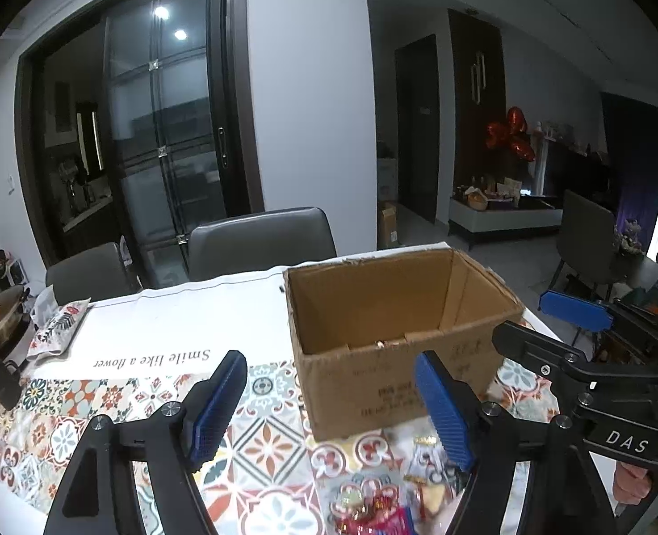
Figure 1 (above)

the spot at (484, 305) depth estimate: 29.6 centimetres
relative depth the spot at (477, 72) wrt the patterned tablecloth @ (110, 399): 142.4 centimetres
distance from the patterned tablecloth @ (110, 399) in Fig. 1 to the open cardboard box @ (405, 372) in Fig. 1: 45.1 centimetres
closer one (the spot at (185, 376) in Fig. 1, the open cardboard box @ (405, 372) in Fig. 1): the open cardboard box @ (405, 372) in Fig. 1
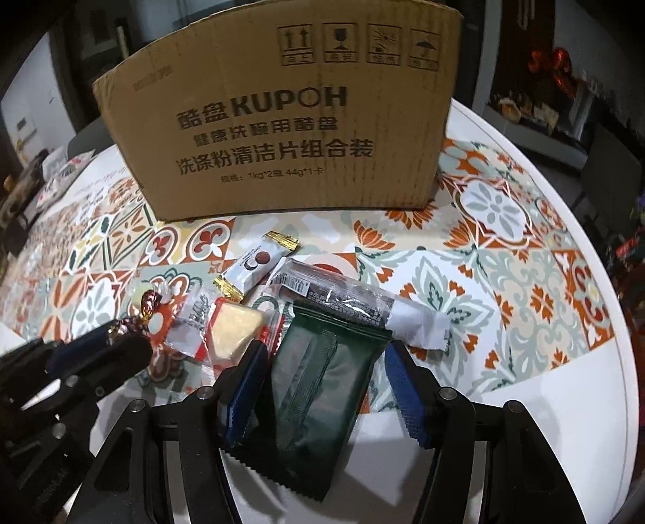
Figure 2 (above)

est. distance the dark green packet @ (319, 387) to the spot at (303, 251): 9.0 centimetres
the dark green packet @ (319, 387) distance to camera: 10.6 centimetres
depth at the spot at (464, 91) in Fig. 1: 186.7 centimetres
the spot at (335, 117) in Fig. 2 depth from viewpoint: 11.8 centimetres
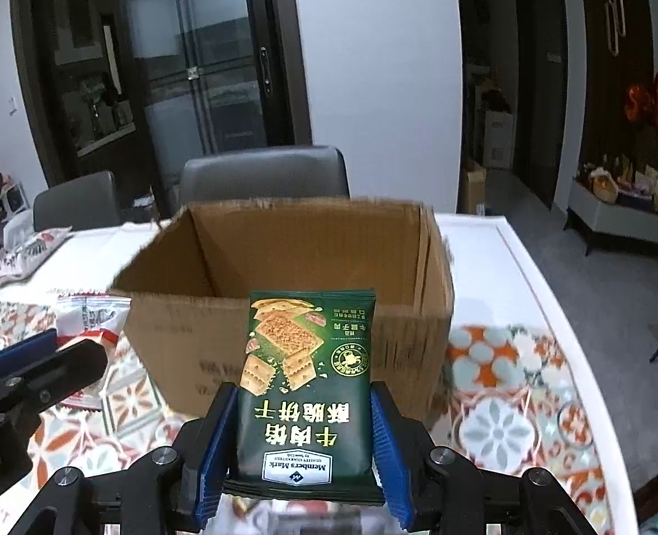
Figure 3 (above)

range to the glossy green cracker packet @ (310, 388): 10.5 centimetres
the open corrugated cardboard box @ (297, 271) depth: 34.6 centimetres
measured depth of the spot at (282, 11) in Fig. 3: 101.7 centimetres
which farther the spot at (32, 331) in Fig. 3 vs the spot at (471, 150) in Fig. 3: the spot at (471, 150) in Fig. 3
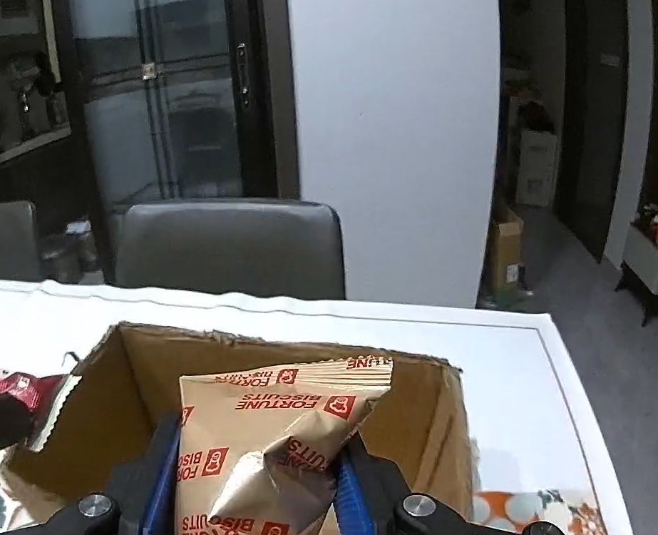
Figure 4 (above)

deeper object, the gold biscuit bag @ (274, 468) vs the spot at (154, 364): the spot at (154, 364)
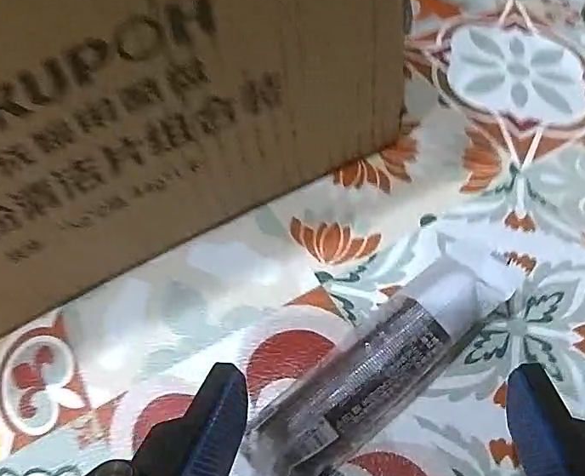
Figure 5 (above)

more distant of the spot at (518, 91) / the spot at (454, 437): the spot at (518, 91)
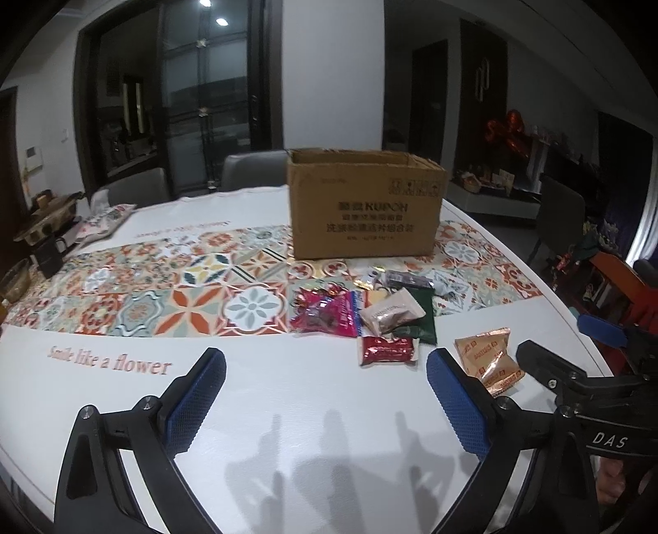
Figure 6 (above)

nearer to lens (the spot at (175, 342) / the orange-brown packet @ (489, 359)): the orange-brown packet @ (489, 359)
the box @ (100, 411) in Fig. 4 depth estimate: 26.0 centimetres
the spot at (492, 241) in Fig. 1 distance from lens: 237.5 centimetres
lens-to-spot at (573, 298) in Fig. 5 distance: 16.1 centimetres
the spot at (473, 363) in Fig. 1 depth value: 24.3 centimetres
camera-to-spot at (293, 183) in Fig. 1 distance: 130.9 centimetres
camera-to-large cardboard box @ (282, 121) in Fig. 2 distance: 12.0 centimetres
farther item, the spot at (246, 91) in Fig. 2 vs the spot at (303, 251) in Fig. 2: the spot at (303, 251) in Fig. 2
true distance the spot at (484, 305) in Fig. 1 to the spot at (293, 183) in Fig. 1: 117.2 centimetres
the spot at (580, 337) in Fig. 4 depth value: 173.4 centimetres
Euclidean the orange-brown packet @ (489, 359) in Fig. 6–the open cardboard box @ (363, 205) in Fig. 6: 25.5 centimetres
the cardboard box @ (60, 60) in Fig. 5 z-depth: 11.5 centimetres
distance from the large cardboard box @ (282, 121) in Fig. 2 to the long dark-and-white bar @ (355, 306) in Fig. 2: 11.1 centimetres
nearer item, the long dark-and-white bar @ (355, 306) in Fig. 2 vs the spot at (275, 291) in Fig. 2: the long dark-and-white bar @ (355, 306) in Fig. 2
